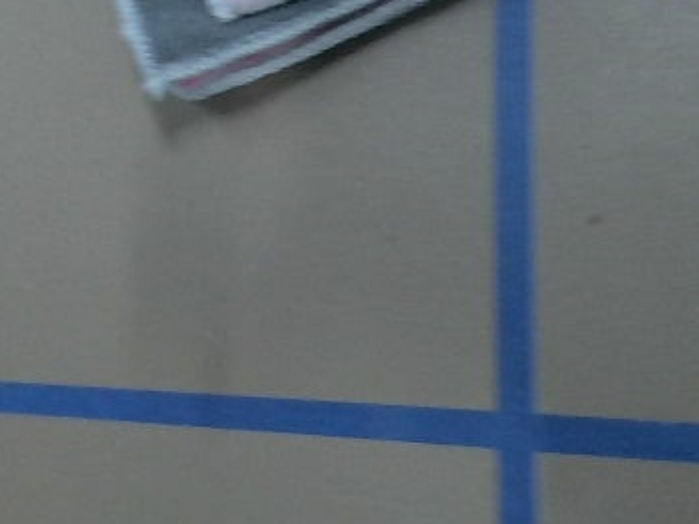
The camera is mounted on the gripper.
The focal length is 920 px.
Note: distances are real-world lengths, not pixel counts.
Q: Distance, the spot at pixel (427, 215) to the spot at pixel (640, 231)?
A: 5.5 cm
Q: Say the depth of the spot at pixel (427, 215).
A: 25.8 cm
Q: camera to the spot at pixel (84, 284) distance pls
A: 28.2 cm
Q: depth from camera for the spot at pixel (640, 231)
A: 24.4 cm
Q: How far is the spot at pixel (253, 0) away from the spot at pixel (473, 0)?
A: 6.2 cm
Q: What's the camera's distance to the spot at pixel (509, 276)?
A: 25.1 cm
Q: Compute the norm of the vector from the spot at pixel (84, 284) to the spot at pixel (509, 276).
A: 13.0 cm
